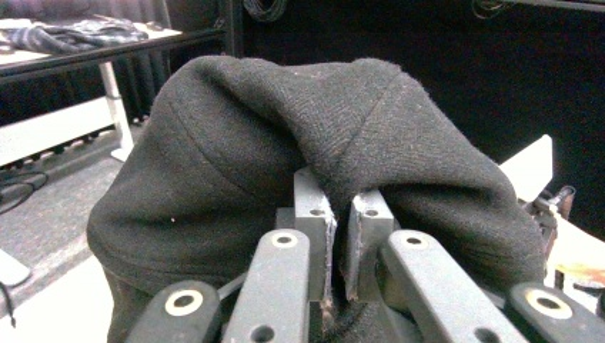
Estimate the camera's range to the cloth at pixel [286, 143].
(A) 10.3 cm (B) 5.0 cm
(A) 10.3 cm
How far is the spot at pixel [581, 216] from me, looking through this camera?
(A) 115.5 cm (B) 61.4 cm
(A) 115.5 cm
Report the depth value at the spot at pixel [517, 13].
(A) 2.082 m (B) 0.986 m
(B) 0.986 m
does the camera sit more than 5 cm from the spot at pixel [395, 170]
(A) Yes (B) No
(A) Yes
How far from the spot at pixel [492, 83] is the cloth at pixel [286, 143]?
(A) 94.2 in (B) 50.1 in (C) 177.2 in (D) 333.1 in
(B) 50.1 in
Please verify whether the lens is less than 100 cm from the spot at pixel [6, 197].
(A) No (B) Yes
(A) No
